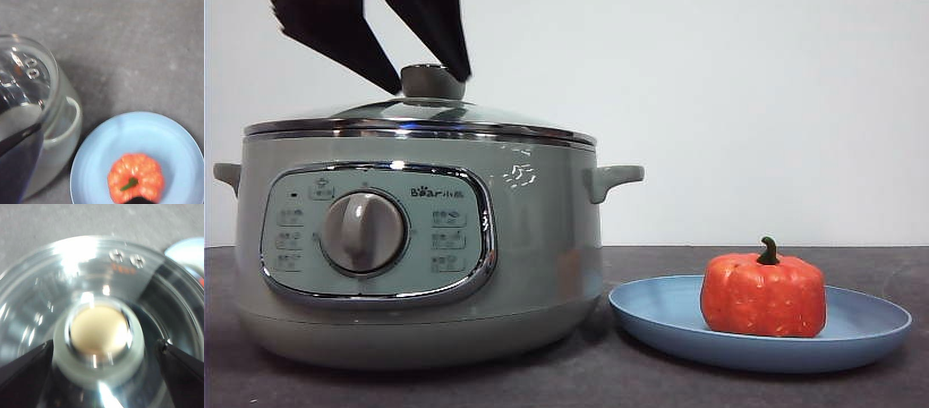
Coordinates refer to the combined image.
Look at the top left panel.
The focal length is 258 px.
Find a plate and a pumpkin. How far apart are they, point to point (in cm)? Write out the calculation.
Plate: at (176, 156), depth ≈ 40.8 cm
Pumpkin: at (135, 176), depth ≈ 34.6 cm
Offset across the image ≈ 6.4 cm
Depth offset = 40.8 - 34.6 = 6.2 cm
Straight-line distance = √(offset across the image² + depth offset²) = √(6.4² + 6.2²) = 8.9 cm
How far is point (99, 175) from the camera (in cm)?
40.5
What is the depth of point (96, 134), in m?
0.43
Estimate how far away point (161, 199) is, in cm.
37.5
